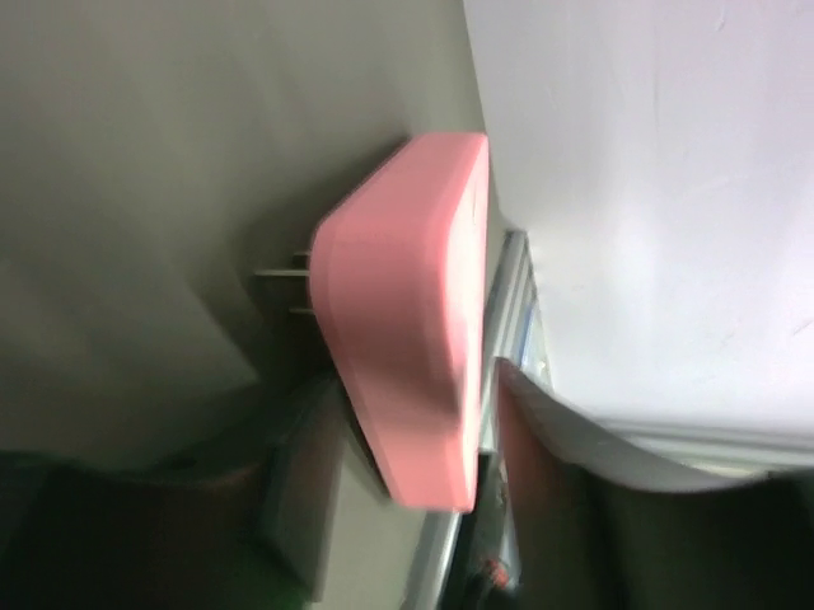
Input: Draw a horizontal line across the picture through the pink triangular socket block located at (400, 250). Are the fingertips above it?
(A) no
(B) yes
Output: (A)
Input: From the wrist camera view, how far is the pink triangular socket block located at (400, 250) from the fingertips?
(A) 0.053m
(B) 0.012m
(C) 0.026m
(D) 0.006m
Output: (A)
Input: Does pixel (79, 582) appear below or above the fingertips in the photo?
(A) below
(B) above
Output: (A)
